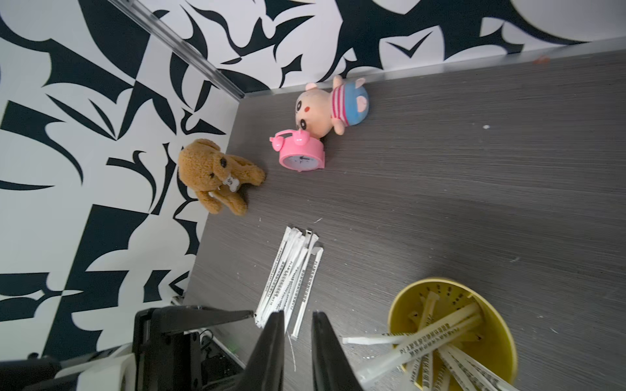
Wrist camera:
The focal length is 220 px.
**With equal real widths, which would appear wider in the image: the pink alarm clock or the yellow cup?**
The yellow cup

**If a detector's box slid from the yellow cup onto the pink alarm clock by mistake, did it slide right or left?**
Left

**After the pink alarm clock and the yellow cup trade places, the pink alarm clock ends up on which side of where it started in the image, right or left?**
Right

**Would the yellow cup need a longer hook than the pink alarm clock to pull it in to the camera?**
No

